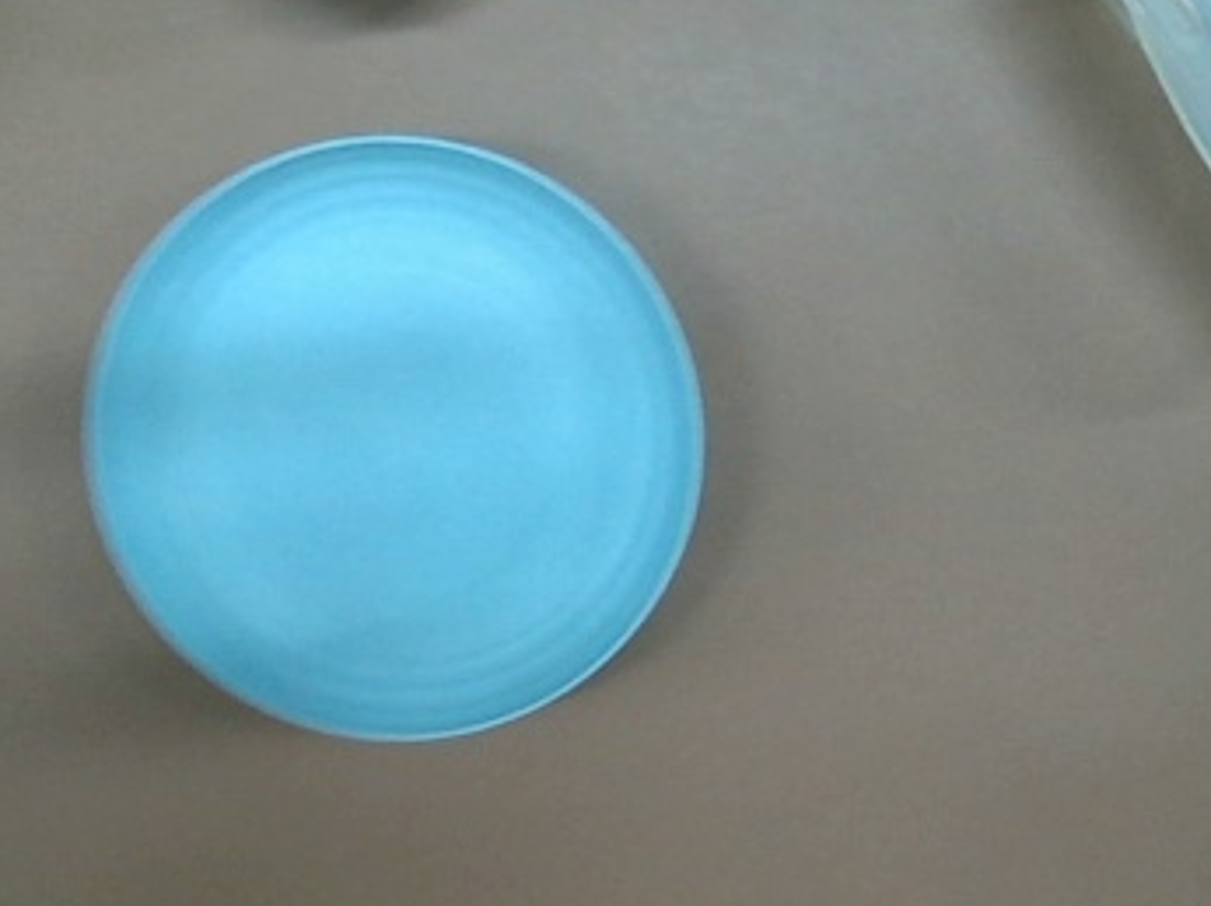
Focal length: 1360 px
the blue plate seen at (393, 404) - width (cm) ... 20
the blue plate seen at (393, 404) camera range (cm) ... 46
